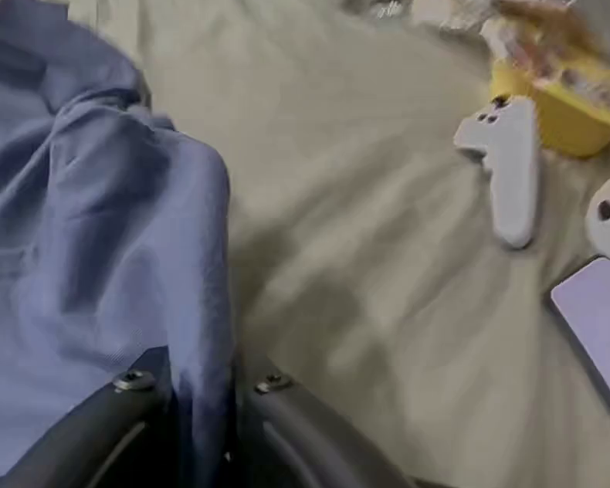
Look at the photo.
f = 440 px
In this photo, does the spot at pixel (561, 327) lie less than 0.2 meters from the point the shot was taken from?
No
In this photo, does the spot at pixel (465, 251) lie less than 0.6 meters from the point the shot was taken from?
Yes
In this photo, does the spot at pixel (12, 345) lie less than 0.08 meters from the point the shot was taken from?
No
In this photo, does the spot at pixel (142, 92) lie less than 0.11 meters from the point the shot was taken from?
No
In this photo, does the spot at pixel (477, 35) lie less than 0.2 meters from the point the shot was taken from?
No
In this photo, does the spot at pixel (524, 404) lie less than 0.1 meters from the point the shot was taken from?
No
